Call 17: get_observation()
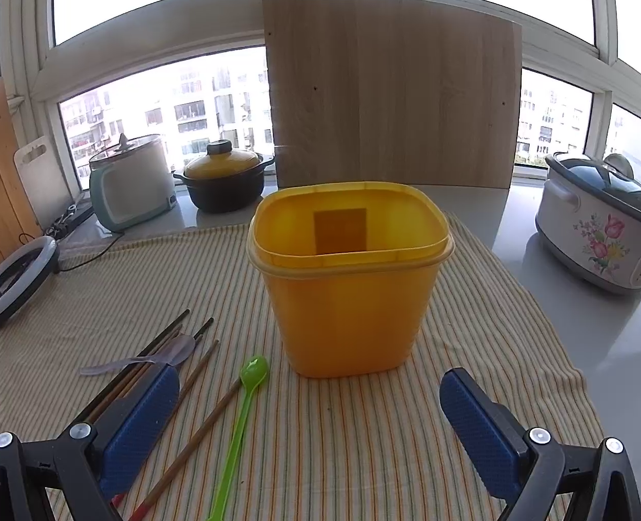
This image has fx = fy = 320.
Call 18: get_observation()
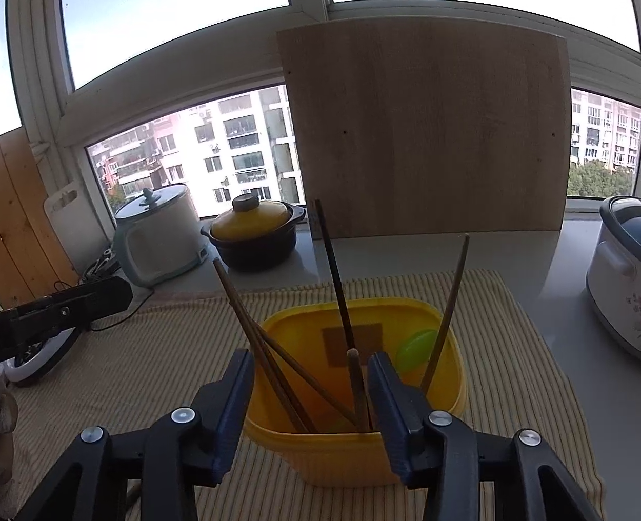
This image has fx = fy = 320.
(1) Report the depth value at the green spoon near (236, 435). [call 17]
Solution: It's 0.224 m away.
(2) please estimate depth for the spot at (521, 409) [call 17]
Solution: That's 0.222 m.
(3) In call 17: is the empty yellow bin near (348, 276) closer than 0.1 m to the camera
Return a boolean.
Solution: false
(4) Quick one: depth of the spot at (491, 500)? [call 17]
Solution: Approximately 0.163 m.
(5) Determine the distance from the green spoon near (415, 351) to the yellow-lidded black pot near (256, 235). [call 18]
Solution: It comes to 0.359 m.
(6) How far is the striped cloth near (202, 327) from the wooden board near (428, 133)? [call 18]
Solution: ~0.494 m
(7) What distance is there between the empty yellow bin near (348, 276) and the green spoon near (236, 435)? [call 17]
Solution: About 0.164 m apart.
